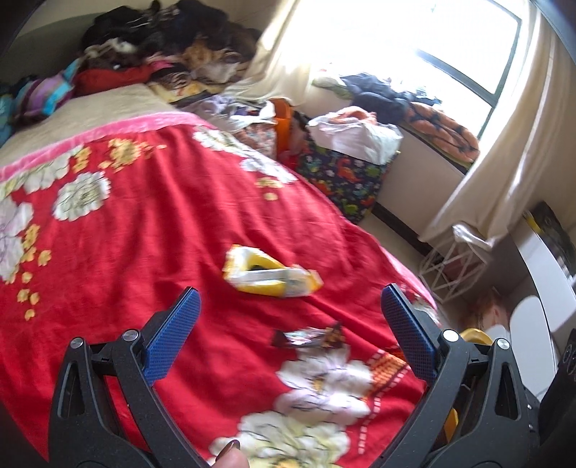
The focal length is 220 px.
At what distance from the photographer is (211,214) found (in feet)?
0.917

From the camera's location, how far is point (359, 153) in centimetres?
98.3

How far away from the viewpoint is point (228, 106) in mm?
1102

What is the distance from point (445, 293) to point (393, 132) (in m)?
1.025

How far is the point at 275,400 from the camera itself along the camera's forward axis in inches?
5.77

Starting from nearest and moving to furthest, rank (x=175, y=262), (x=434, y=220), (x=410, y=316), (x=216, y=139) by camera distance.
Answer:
(x=410, y=316)
(x=175, y=262)
(x=216, y=139)
(x=434, y=220)

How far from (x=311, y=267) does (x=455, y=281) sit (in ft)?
3.871

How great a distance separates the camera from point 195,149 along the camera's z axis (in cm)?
38.9

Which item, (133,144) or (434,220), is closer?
(133,144)

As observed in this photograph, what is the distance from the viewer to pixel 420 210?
1.290m

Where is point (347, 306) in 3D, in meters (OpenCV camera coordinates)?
(0.079, 0.100, 0.269)

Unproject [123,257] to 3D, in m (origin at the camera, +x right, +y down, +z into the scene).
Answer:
(-0.174, 0.030, 0.187)

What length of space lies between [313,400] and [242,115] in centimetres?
126.2

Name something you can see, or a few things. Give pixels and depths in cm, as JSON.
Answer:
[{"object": "crumpled yellow-and-white wrapper", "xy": [268, 275], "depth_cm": 22.2}, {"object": "red flowered blanket", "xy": [162, 252], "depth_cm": 20.7}, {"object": "dark brown wrapper", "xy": [309, 338], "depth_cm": 19.5}]

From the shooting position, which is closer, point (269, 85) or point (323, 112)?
point (269, 85)

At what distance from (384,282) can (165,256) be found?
288mm

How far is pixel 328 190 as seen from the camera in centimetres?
118.0

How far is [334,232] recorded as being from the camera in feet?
1.078
